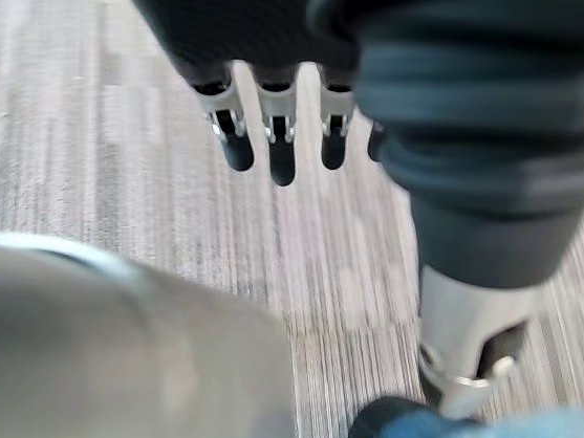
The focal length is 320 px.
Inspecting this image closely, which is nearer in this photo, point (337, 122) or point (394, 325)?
point (337, 122)

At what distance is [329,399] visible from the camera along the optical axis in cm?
51.4

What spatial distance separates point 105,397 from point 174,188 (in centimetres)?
42.3

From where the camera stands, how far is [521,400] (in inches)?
22.71

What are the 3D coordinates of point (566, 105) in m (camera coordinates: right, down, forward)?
(0.036, -0.015, 0.039)

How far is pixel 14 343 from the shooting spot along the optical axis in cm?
14.6

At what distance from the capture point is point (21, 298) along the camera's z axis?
16.0cm

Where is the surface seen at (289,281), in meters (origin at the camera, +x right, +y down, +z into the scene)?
(-0.002, 0.110, 0.554)

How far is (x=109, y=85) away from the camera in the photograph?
0.579 m

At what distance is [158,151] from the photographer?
566 mm

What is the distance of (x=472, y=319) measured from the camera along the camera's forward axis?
0.061m

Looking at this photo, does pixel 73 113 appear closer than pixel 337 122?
No

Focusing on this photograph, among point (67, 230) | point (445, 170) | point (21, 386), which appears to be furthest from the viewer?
point (67, 230)

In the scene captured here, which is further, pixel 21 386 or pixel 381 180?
pixel 381 180

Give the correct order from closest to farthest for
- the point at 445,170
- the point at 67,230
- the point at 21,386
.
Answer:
the point at 445,170 < the point at 21,386 < the point at 67,230

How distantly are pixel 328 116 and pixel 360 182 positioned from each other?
511 mm

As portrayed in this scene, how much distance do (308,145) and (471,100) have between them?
2.003ft

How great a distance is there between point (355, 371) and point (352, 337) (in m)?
0.056

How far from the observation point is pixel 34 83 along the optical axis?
0.552 metres

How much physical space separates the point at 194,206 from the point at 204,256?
87 millimetres

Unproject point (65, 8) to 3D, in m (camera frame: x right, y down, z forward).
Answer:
(-0.395, -0.368, 0.604)

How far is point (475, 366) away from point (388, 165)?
50mm

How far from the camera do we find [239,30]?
7.0 centimetres
